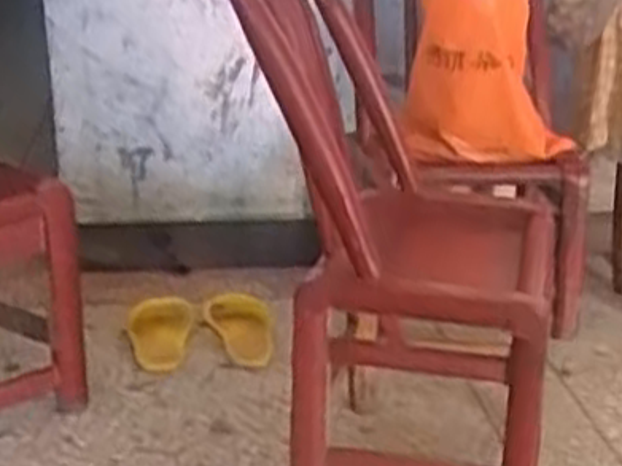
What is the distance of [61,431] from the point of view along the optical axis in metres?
1.50

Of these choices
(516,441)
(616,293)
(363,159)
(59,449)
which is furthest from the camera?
(616,293)

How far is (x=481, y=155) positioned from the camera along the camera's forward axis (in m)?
1.75

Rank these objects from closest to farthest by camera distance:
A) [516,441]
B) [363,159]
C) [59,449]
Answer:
[516,441] < [59,449] < [363,159]

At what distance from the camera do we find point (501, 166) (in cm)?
172.8

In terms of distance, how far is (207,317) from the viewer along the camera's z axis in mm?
1785

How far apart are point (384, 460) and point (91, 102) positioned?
0.96 m

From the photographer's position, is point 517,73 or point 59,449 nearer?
point 59,449

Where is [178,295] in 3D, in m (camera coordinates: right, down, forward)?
(-0.219, 0.104, 1.839)

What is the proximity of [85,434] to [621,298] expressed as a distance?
3.296 ft

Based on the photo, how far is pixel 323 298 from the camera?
3.770 ft

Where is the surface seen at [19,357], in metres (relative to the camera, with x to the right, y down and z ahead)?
(-0.429, 0.185, 1.646)

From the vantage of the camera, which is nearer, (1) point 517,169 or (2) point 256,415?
(2) point 256,415

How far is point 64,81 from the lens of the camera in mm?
1910

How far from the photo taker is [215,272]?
1974mm

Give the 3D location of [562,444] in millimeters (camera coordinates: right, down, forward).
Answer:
(349, 295, 1476)

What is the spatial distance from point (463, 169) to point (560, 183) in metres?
0.16

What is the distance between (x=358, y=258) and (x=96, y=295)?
797 mm

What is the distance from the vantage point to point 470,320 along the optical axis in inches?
44.36

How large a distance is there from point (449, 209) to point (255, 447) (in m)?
0.41

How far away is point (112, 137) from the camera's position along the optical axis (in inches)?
75.62

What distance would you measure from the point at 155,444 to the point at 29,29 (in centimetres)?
83.5

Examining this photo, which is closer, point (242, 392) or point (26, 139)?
point (242, 392)
